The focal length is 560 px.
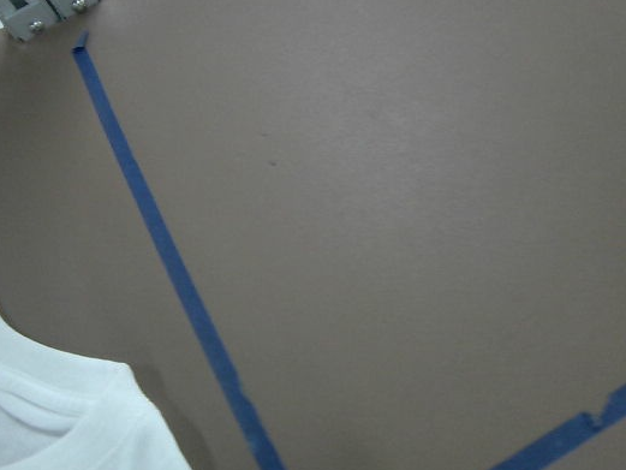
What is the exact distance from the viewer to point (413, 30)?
335 millimetres

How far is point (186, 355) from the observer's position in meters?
0.275

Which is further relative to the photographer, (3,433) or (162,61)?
(162,61)

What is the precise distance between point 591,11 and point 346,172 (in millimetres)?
173

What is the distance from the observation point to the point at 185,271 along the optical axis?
29.3cm

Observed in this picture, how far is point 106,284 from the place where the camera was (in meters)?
0.298

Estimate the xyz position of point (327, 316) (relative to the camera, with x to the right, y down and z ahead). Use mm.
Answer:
(7, 39, 271)

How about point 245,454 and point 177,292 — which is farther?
point 177,292

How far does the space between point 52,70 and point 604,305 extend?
35.9cm

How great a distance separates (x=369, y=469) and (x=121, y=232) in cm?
17.9

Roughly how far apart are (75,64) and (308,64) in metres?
0.162

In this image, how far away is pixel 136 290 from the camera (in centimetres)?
29.4

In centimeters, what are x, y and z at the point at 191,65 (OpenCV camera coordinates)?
(-7.8, -10.9, 35.2)

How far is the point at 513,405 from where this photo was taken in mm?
238

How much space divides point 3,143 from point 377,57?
0.244 meters

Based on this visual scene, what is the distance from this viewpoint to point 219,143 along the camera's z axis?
32.4 centimetres

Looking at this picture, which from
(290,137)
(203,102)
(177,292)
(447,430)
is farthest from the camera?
(203,102)

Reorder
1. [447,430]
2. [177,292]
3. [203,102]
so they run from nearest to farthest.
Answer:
[447,430] < [177,292] < [203,102]

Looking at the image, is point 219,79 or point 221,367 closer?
point 221,367

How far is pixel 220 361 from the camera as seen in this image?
0.270 metres

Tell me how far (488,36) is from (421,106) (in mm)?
62

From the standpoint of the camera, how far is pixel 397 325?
263mm

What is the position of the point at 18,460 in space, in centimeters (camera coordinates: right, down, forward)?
(-14.0, 10.7, 26.5)
